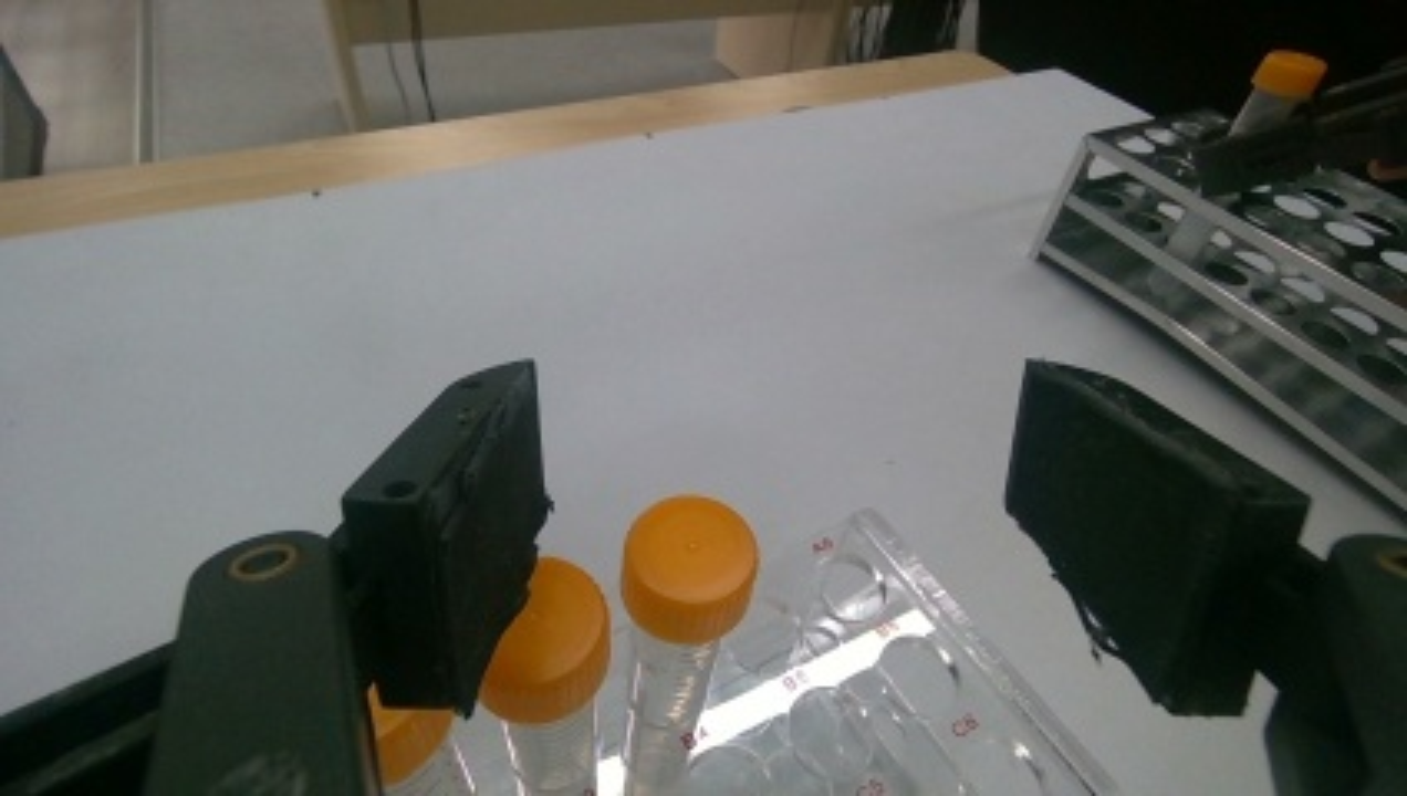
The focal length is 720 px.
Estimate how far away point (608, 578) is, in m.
0.24
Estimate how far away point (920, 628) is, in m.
0.16
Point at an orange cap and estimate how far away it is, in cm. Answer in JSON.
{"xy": [691, 542], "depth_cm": 11.2}
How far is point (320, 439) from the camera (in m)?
0.27
